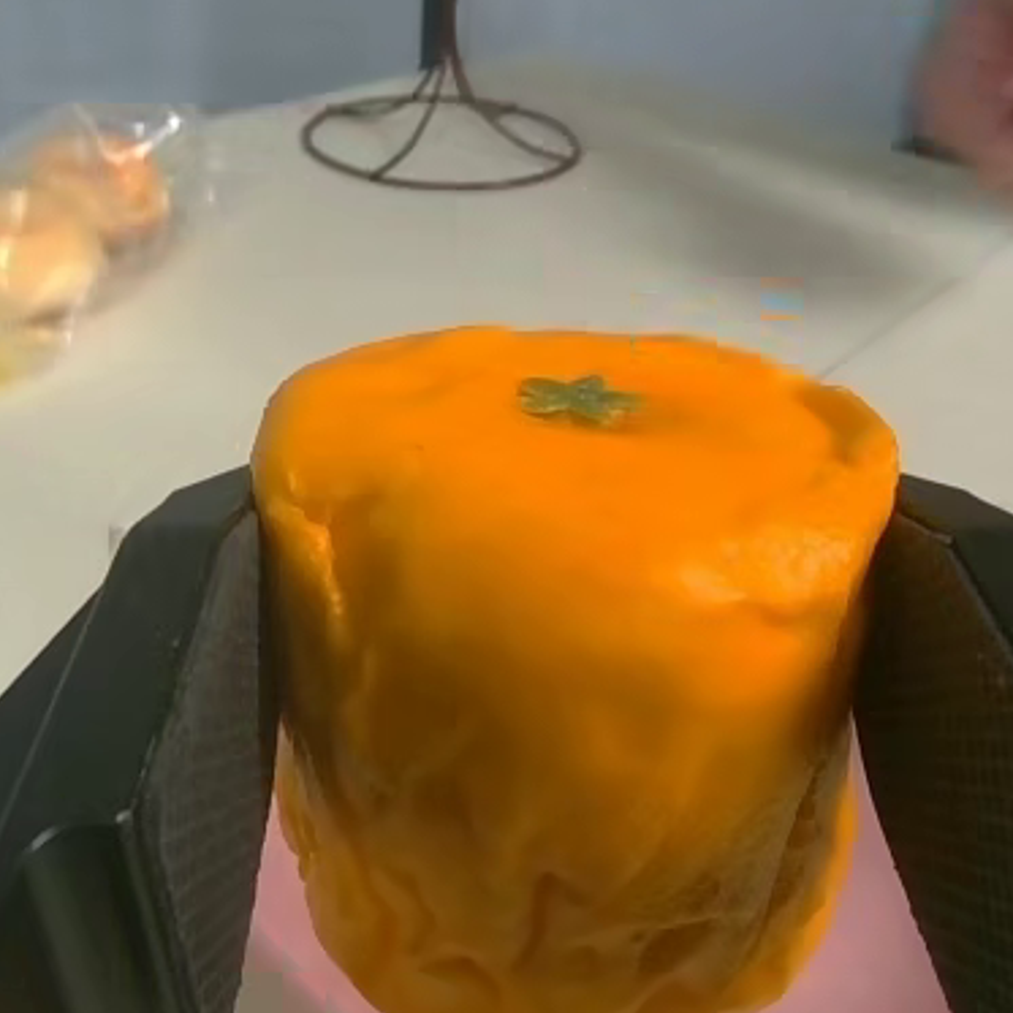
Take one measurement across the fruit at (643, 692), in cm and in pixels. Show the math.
True size ≈ 4.3 cm
Edge pixels: (281, 692), (848, 692)
Size in pixels = 848 - 281 = 567 px
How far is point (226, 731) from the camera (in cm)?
7.2
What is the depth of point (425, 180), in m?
0.548
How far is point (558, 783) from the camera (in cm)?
7.2
